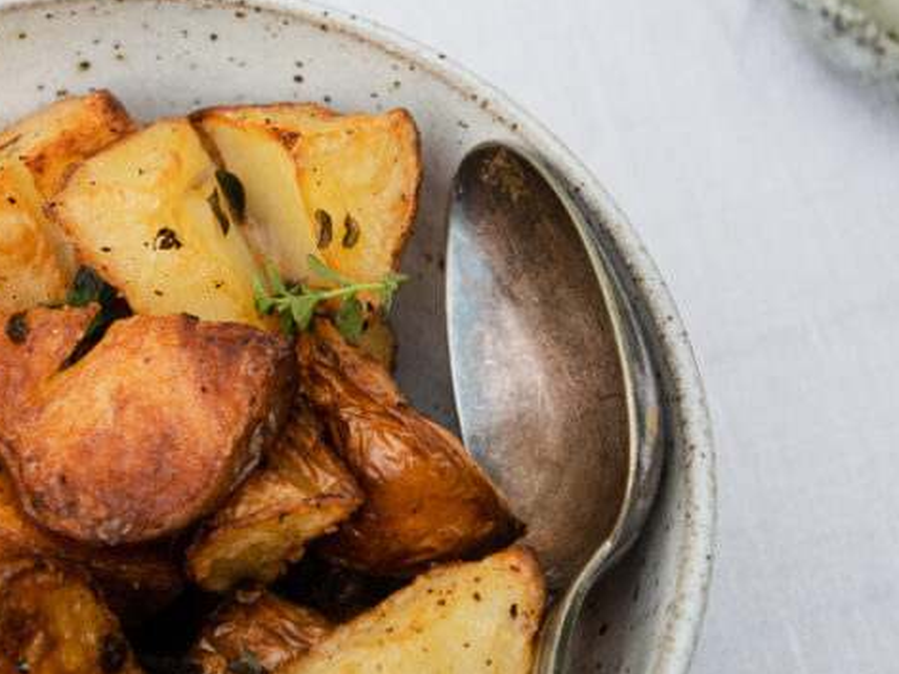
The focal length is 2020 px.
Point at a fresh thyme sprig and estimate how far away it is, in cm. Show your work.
Pixel: (313, 298)
Opposite edges: (256, 296), (390, 296)
Apparent size = 390 - 256 = 134 px
True size ≈ 2.1 cm
Depth = focal length × true size / apparent size = 2020 × 2.1 / 134 = 31.7 cm
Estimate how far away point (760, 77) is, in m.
0.417
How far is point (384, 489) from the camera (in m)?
0.307
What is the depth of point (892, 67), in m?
0.389
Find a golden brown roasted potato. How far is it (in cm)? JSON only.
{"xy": [121, 415], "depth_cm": 29.4}
